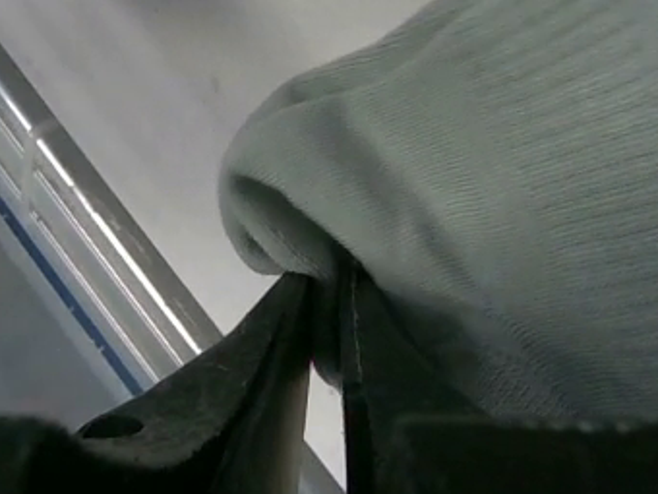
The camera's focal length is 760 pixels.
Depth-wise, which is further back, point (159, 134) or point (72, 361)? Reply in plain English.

The more distant is point (72, 361).

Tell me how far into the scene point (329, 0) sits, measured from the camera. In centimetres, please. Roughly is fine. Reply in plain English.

Approximately 12 cm.

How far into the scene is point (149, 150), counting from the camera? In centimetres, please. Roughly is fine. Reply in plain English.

Close to 20 cm.

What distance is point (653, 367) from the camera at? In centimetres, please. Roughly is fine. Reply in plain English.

It's roughly 11 cm from the lens.

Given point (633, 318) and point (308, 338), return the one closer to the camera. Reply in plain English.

Should be point (633, 318).

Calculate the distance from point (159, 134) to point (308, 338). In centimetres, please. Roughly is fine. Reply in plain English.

Roughly 8 cm in a straight line.

